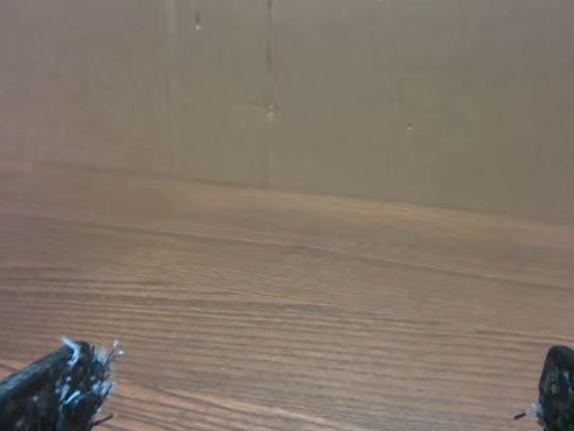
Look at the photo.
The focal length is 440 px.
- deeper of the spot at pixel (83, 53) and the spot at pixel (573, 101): spot at pixel (83, 53)
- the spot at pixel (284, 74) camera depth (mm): 598
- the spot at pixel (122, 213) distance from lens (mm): 583
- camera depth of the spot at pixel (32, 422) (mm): 75
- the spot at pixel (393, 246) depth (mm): 517
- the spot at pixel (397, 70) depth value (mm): 558
